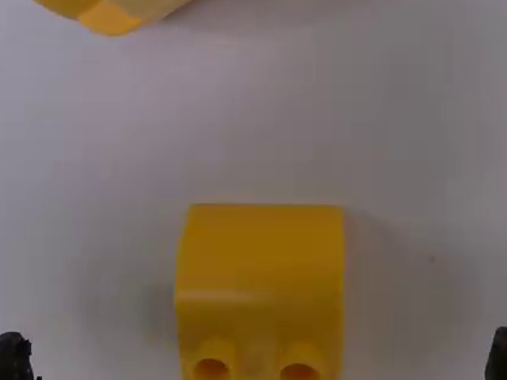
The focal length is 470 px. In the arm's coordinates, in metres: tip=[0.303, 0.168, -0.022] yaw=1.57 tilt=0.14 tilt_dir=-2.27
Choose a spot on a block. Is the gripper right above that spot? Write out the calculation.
Block: at (261, 275)
Spot straight below the gripper: (259, 357)
Gap right in the picture: about 0.001 m
Gap up in the picture: about 0.021 m
Picture right, in the arm's axes = (cos(yaw), sin(yaw)) = (cos(1.57), sin(1.57)) = (0.001, 1.000)
Picture up, in the arm's axes = (-sin(yaw), cos(yaw)) = (-1.000, 0.001)
Move = gap right * picture right + gap up * picture up = 0.001 * (0.001, 1.000) + 0.021 * (-1.000, 0.001) = (-0.021, 0.001) m
New position = tip + move = (0.303, 0.168) + (-0.021, 0.001) = (0.282, 0.169) m
Distance to move = sqrt((-0.021)^2 + 0.001^2) = 0.021 m
Lined up (within 0.02 m)? 0.021 >= 0.02, so no
